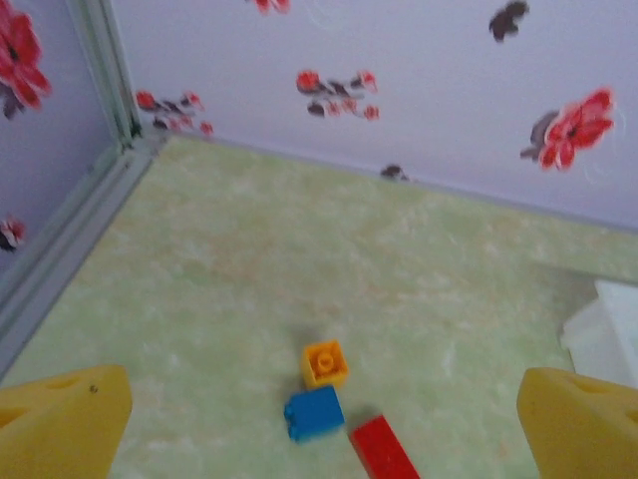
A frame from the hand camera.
what is the distance from camera to the surface at (612,149) minus the distance to the surface at (129,261)
Round it.
3 inches.

Looking at this photo, what's the depth of the surface at (482,365)? Round it.
16 inches.

Estimate the distance between the camera and the surface at (167,273). Round it.
16 inches.

From the camera's point of view, which is nearer: the surface at (598,352) or the surface at (373,453)?
The surface at (373,453).

So how far away from us is the surface at (292,432) in this picture? Round it.
13 inches.

Report the point-to-point distance between the surface at (167,273) and the surface at (598,352). Round it.
17 inches.

